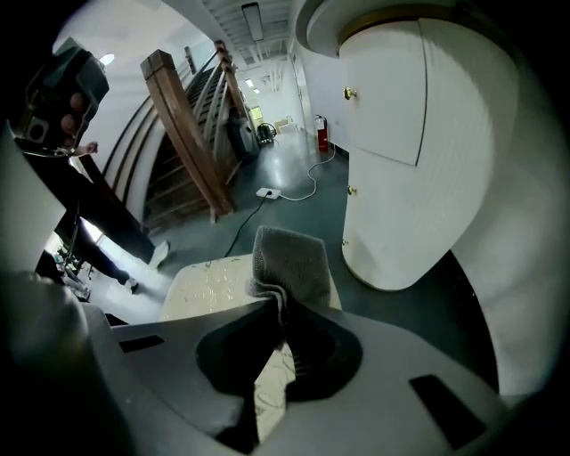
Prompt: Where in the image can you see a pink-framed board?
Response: Not in the image

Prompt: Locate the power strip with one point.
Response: <264, 192>

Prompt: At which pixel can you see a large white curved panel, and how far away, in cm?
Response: <402, 177>, 17.9 centimeters

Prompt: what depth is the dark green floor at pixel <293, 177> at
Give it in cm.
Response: 127.8

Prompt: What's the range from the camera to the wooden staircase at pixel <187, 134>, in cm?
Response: 61.0

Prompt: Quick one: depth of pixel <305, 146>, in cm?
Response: 201.5

